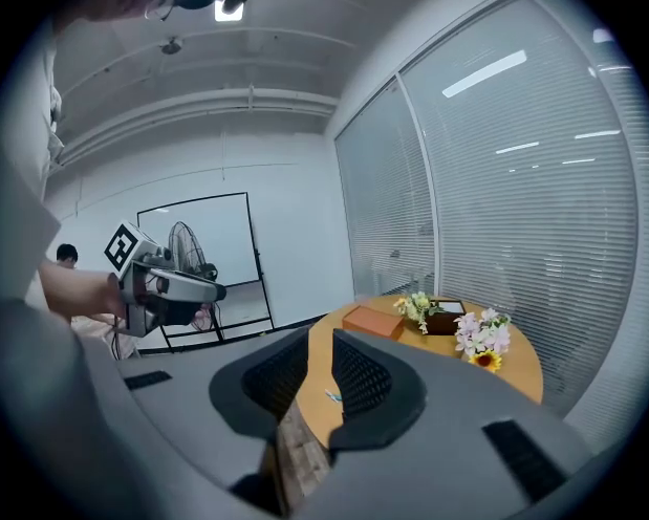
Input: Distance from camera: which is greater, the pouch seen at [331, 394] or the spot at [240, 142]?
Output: The spot at [240, 142] is the more distant one.
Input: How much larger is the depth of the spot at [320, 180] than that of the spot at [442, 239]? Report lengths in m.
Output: Approximately 1.08 metres.
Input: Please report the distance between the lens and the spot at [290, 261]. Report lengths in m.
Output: 1.93 metres.
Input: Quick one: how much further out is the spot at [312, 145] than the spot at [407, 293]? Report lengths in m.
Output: It's 0.63 metres farther away.
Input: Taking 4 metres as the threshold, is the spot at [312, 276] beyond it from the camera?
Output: No.
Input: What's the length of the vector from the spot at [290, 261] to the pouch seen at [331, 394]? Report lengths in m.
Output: Around 1.63 metres, point to point.
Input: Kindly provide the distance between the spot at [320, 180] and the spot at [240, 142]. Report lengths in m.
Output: They're about 1.15 metres apart.
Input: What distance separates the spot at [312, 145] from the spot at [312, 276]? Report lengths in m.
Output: Estimated: 1.80 metres.
